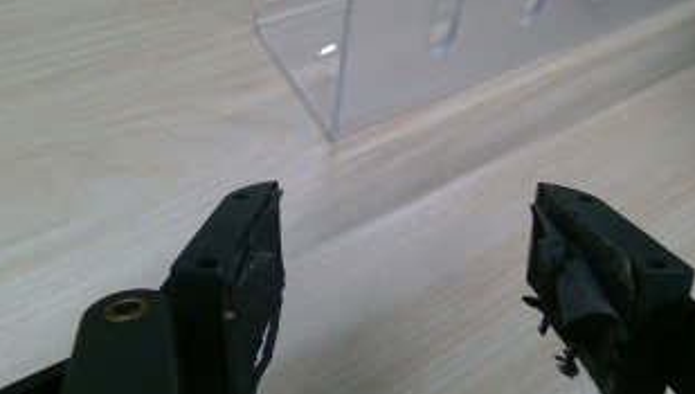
How much distance lies between the spot at (552, 154) and the rack at pixel (385, 28), point to point in m?
Approx. 0.082 metres
Which is farther from the spot the photo was taken from, the rack at pixel (385, 28) or the spot at (259, 138)?
The spot at (259, 138)
How far off is the spot at (122, 61) from whoever took this picture in m?
Approx. 0.184 metres
So how far away from us is the spot at (41, 345) in this picture in m?
Approx. 0.131 metres
Give me the direct distance from the spot at (356, 239) to the spot at (122, 61). Use m.
Approx. 0.112 metres
How far from the camera would you say the spot at (552, 154) is in m?
Approx. 0.179 metres
How far does the spot at (259, 138) sit from the spot at (446, 230) in m?
Approx. 0.072 metres
